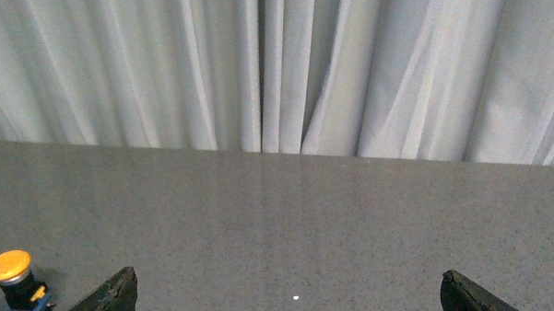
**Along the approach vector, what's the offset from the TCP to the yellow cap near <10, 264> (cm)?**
I'd say 19.0 centimetres.

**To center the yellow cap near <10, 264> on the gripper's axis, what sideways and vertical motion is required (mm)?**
Move the gripper 244 millimetres left and 158 millimetres down.

